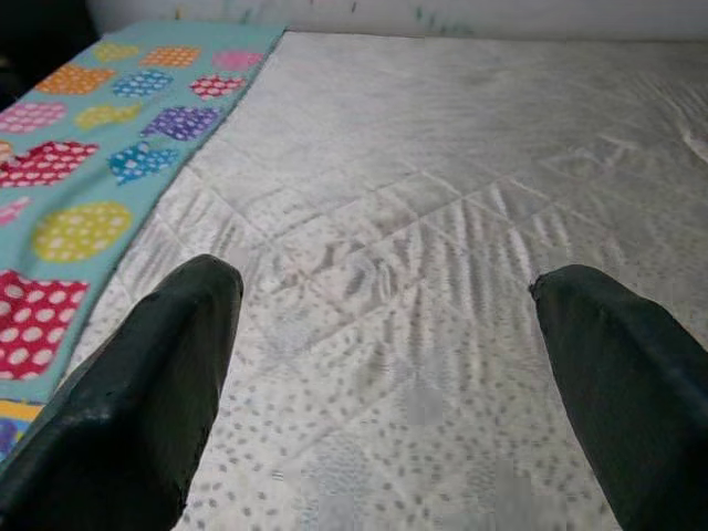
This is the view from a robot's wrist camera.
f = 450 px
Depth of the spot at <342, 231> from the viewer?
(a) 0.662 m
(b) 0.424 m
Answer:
a
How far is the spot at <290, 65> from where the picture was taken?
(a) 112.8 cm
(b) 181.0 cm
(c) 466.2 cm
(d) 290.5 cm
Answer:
a
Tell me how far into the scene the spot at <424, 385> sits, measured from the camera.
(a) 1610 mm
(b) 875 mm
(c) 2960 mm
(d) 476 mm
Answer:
d
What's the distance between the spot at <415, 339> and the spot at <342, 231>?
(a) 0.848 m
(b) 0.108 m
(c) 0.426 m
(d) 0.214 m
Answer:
d
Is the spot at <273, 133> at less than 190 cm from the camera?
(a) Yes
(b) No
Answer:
a
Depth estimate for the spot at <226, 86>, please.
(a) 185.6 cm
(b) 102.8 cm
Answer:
b
